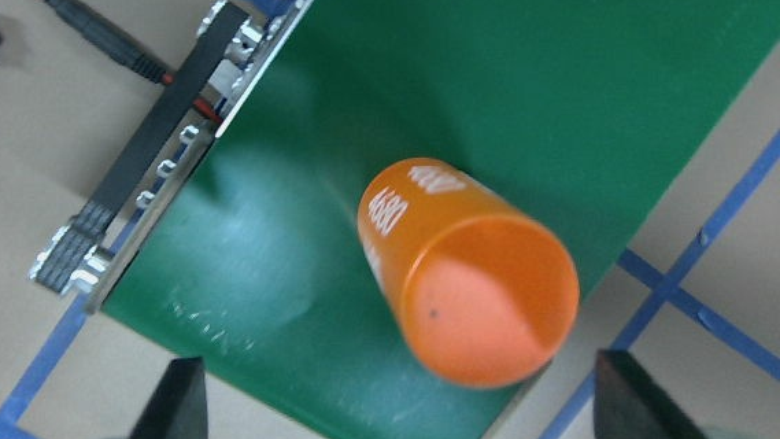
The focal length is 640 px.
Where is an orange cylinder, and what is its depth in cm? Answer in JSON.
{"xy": [480, 284], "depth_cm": 16.6}
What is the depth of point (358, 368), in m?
0.238
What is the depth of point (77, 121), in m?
0.281
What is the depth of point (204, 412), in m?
0.147
